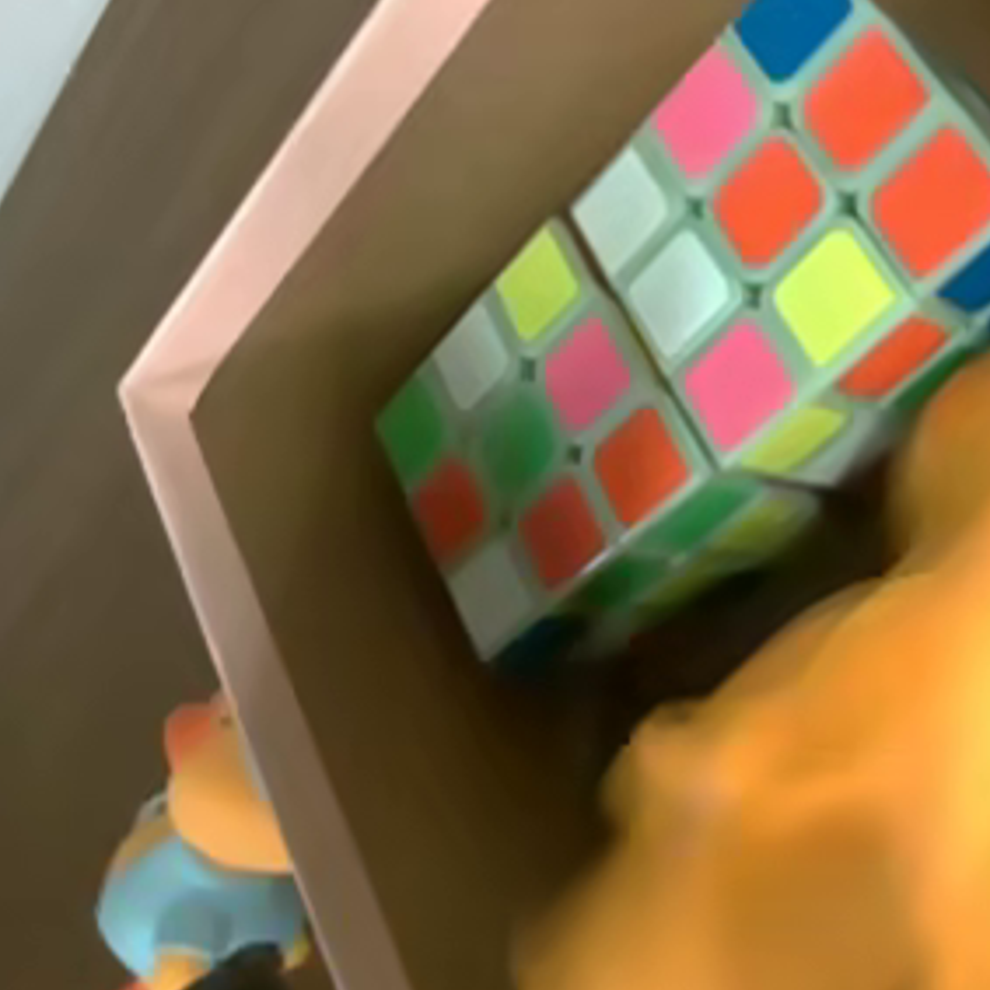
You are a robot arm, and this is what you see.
the colour-tiled puzzle cube located at [585, 519], width
Measure in centimetres. Roughly is fine.
6 centimeters
What depth would a depth sensor at the camera report for the orange toy located at [928, 785], in centimetres? Roughly is fine.
14 centimeters
What depth does the camera see the colour-tiled puzzle cube located at [585, 519] at, in centimetres? Roughly is fine.
19 centimeters
